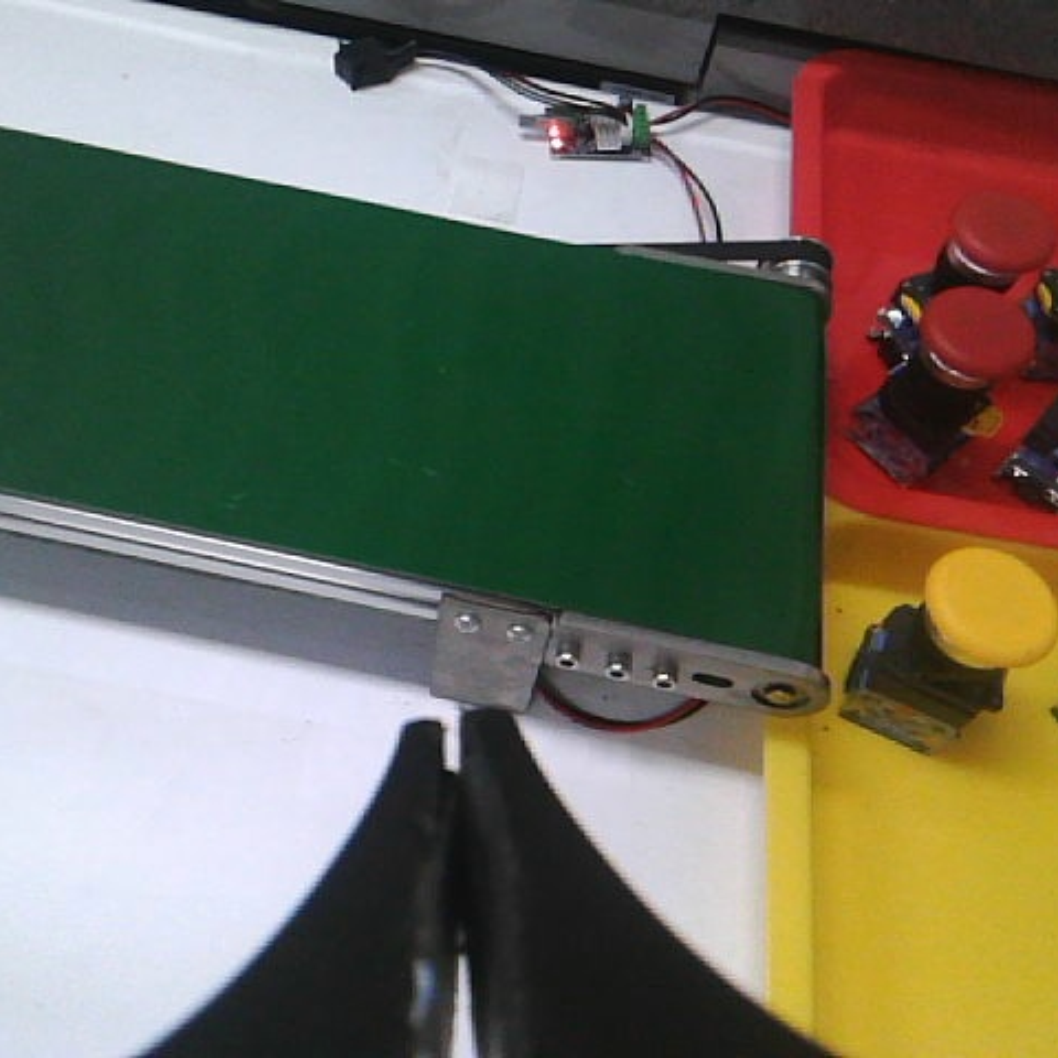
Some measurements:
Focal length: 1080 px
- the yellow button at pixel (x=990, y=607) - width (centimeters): 4
